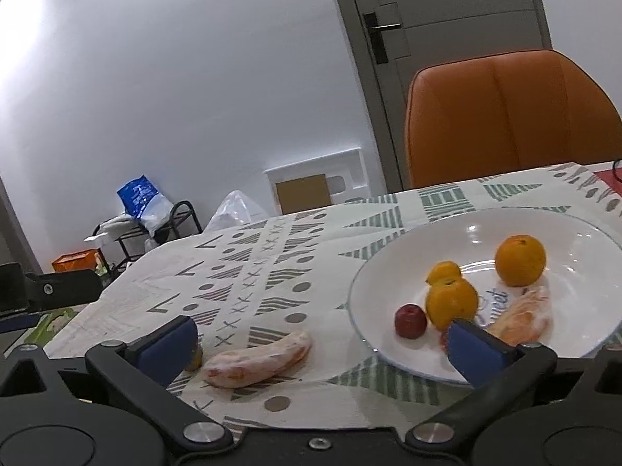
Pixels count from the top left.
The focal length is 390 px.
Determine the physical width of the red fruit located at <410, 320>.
0.024 meters
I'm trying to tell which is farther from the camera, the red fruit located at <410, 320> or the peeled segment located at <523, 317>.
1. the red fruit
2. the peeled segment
1
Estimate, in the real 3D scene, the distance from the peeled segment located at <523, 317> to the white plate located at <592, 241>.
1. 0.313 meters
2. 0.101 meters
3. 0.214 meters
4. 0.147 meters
2
